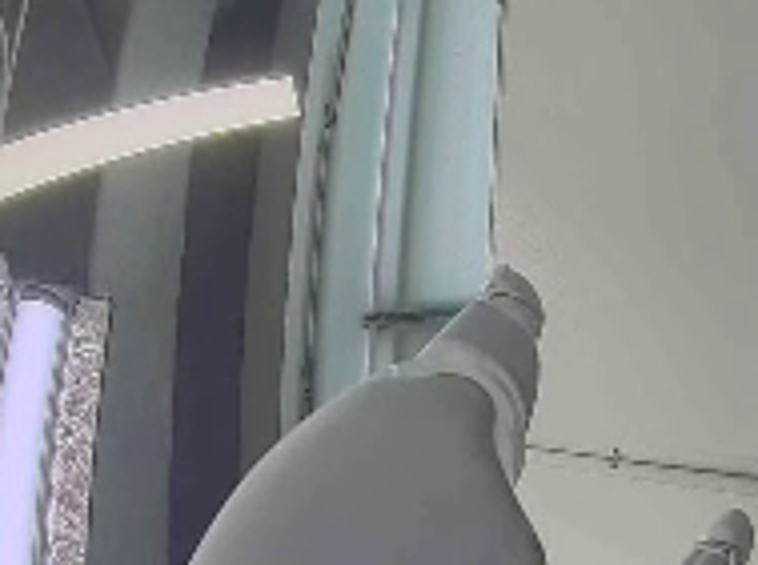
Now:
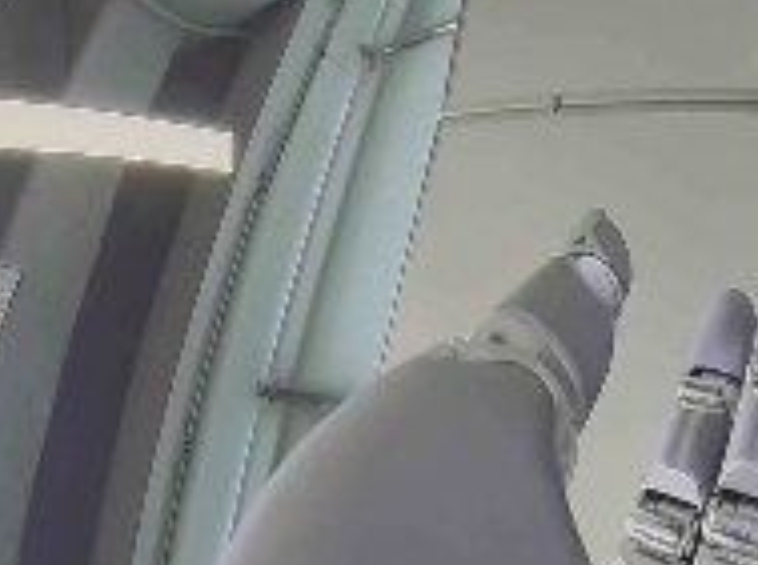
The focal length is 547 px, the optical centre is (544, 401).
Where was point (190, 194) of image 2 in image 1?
[261, 149]
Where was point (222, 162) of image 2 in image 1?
[286, 107]
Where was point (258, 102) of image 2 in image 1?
[308, 35]
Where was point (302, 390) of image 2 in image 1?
[408, 311]
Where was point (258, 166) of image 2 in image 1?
[321, 100]
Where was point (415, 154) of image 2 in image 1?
[483, 36]
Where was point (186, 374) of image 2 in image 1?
[293, 327]
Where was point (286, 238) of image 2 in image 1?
[367, 161]
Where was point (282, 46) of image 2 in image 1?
out of view
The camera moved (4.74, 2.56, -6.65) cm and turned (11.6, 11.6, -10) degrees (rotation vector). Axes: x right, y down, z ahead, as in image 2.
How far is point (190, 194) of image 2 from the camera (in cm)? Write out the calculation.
Same point in image 1: (261, 149)
Lens distortion: too large to triangulate
Estimated depth ~ 153.4 cm
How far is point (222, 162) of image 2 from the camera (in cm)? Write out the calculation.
Same point in image 1: (286, 107)
Lens distortion: too large to triangulate
Estimated depth ~ 142.1 cm
